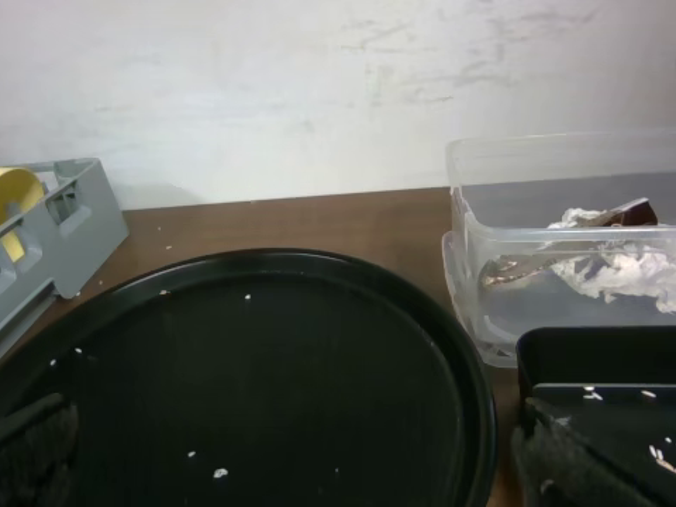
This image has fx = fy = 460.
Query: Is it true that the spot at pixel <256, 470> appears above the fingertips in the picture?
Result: No.
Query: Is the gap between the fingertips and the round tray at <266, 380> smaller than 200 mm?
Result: no
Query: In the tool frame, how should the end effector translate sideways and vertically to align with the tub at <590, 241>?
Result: In the gripper's own frame, pointing the fingers straight at the tub at <590, 241> calls for a shift of 0.172 m to the right and 0.032 m down.
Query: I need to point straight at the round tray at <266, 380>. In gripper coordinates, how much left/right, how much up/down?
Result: Go 0.019 m to the left and 0.152 m down.
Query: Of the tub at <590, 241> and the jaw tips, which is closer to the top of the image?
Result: The tub at <590, 241> is closer to the top edge than the jaw tips.
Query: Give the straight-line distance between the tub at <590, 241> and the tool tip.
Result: Looks like 0.244 m.
